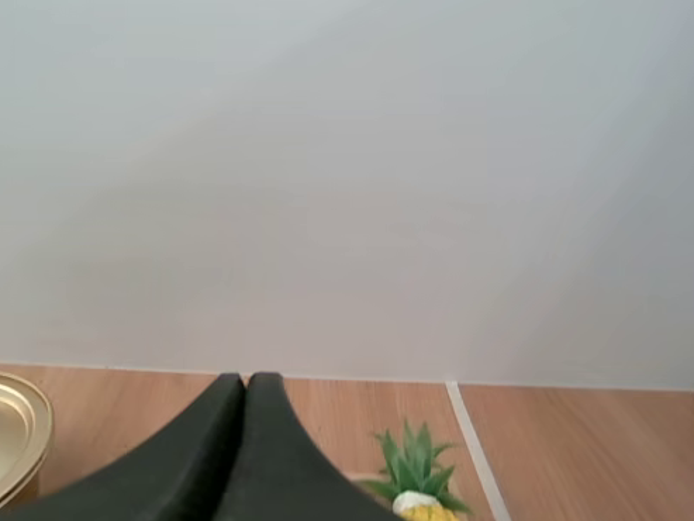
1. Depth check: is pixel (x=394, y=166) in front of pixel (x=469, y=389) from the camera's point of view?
Yes
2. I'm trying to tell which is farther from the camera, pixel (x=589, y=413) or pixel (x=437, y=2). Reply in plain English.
Out of pixel (x=589, y=413) and pixel (x=437, y=2), the one further from the camera is pixel (x=589, y=413).
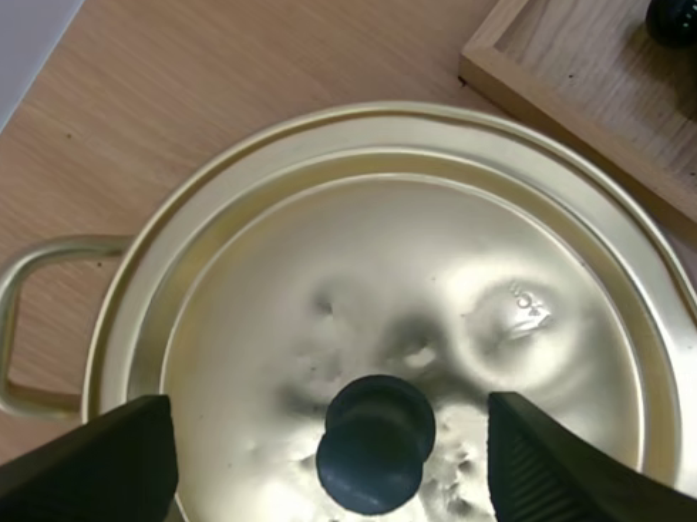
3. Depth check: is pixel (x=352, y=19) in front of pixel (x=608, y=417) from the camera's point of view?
No
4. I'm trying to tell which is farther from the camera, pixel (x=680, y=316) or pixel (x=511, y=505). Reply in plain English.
Out of pixel (x=680, y=316) and pixel (x=511, y=505), the one further from the camera is pixel (x=680, y=316).
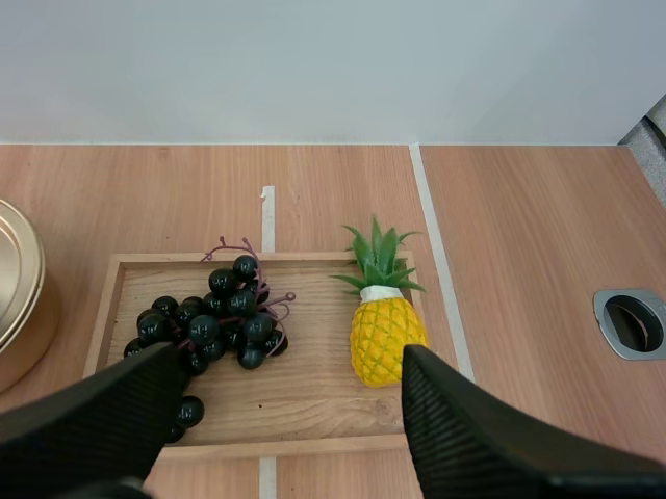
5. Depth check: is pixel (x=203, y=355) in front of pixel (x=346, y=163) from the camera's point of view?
Yes
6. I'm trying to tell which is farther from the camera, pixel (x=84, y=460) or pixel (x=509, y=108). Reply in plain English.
Out of pixel (x=84, y=460) and pixel (x=509, y=108), the one further from the camera is pixel (x=509, y=108).
